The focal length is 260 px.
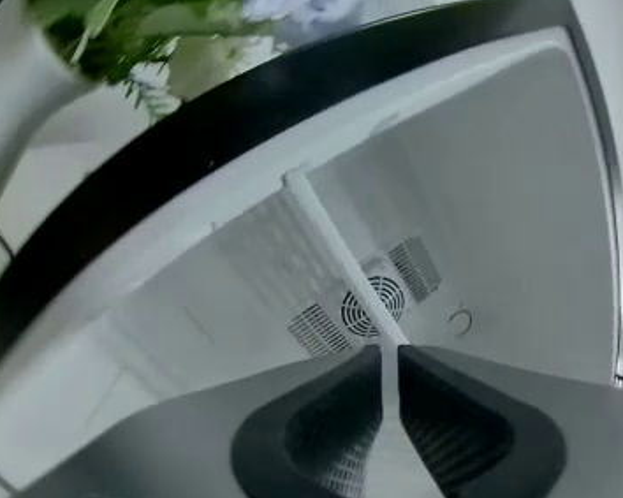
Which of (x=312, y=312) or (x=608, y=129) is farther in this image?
(x=312, y=312)

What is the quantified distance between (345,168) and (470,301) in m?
0.25

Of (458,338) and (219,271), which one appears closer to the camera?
(219,271)

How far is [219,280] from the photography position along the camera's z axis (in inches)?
11.18

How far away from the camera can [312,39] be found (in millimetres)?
69

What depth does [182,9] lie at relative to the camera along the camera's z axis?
0.07 m

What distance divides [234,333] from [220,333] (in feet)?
0.05

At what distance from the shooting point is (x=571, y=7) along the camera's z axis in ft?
0.20

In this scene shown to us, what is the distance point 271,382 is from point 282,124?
0.08m

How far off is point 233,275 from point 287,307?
0.221ft

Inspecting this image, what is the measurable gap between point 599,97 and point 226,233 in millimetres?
316

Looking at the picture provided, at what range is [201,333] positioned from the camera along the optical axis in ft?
0.97

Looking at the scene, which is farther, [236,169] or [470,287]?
[470,287]

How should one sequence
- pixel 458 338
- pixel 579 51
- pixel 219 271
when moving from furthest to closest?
pixel 458 338 > pixel 219 271 > pixel 579 51

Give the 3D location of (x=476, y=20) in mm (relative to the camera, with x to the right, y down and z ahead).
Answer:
(57, -87, 65)

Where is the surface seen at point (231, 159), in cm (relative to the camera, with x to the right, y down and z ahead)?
(-2.3, -2.4, 7.2)

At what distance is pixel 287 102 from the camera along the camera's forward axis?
0.227 ft

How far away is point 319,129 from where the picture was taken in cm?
7.4

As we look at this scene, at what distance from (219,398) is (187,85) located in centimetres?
14.1

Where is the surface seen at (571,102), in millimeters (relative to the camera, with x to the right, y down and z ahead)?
(132, -76, 82)

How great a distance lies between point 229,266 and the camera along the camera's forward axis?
282 millimetres

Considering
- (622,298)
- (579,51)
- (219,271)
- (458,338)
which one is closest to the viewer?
(579,51)

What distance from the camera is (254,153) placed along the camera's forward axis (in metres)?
0.07
